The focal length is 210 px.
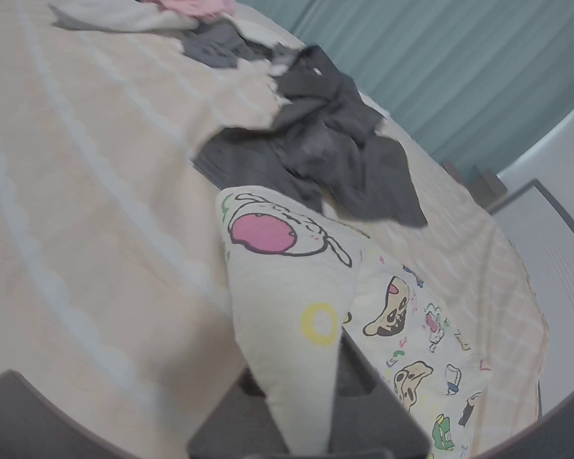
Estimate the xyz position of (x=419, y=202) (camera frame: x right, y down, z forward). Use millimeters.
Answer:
(330, -61, 472)

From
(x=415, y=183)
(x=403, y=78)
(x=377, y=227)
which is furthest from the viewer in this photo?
(x=403, y=78)

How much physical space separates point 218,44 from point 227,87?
0.115m

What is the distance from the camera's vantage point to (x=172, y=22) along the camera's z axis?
0.254 meters

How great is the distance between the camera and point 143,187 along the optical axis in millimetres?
151

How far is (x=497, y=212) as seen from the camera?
98.4 centimetres

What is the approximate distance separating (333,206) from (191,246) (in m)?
0.167

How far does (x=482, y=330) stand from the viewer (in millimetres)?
323

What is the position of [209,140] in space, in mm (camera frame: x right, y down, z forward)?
(-75, -82, 189)

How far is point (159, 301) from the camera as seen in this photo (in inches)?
4.93

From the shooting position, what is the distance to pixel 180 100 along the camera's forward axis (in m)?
0.214

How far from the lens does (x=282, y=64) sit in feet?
1.149

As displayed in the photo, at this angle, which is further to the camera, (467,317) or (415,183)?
(415,183)

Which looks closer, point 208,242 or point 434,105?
point 208,242

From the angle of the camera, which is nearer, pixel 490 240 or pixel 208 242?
pixel 208 242

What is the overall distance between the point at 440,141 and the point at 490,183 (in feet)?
1.585

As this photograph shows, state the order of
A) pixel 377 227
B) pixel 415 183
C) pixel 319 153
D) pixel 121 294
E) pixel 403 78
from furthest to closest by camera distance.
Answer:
pixel 403 78, pixel 415 183, pixel 377 227, pixel 319 153, pixel 121 294

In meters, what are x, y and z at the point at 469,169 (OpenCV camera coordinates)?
(1.386, -0.425, 1.244)

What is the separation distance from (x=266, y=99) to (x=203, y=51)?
0.472ft

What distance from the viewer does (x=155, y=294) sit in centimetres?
12.5

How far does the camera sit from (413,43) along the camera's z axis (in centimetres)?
83.3

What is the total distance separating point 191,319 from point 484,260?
765 millimetres

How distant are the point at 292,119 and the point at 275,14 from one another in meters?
1.442
